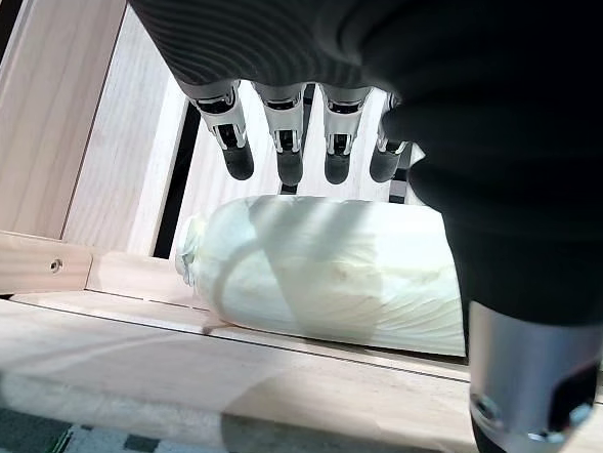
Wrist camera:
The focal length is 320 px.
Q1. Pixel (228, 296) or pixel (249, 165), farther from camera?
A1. pixel (249, 165)

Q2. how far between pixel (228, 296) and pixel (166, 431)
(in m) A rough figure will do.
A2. Roughly 0.07 m in a straight line.

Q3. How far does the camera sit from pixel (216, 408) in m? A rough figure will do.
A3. 0.07 m, roughly.

